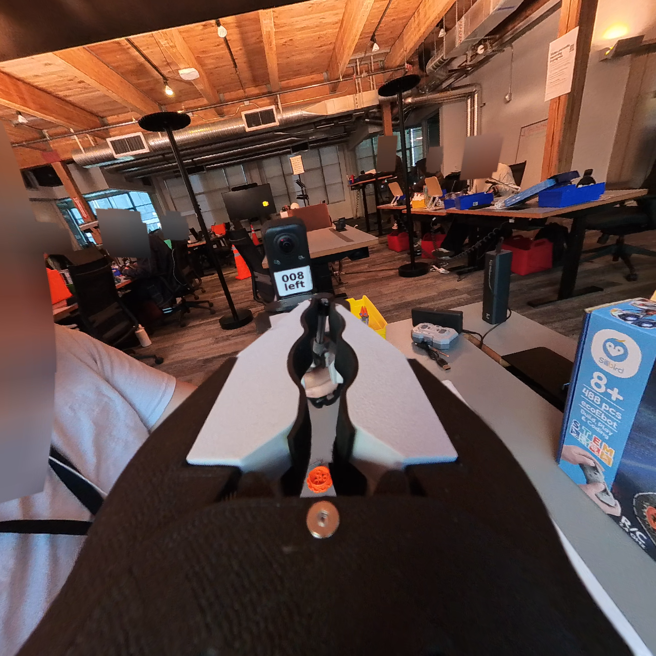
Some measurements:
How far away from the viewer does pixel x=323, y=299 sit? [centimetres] It's roughly 14.5 centimetres from the lens.
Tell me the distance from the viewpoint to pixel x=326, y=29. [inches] Its depth is about 171.8 inches.
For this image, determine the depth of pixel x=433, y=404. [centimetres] It's 7.8 centimetres away.
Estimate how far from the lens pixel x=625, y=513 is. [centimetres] Around 28.2 centimetres.
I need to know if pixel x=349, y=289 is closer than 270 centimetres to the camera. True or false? False.
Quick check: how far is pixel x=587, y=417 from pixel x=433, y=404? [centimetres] ~34.5 centimetres
